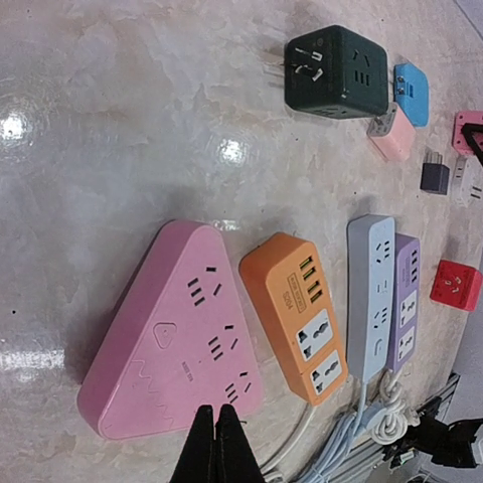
Q: How broad is the orange power strip (mm)?
A: 56 millimeters
Q: Which has the lower depth value, the dark green cube adapter or the plug near (391, 131)?
A: The dark green cube adapter
Q: Where along the depth axis is the orange power strip, counting from the camera (mm)?
A: 233 millimeters
